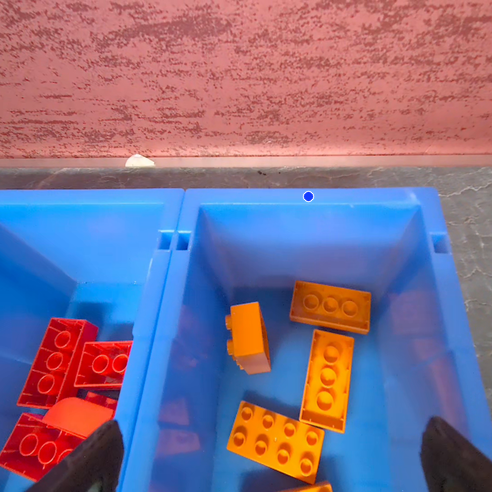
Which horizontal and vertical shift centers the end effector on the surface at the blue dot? 27 mm to the right and 39 mm up.
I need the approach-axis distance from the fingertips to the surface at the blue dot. Approx. 120 mm.
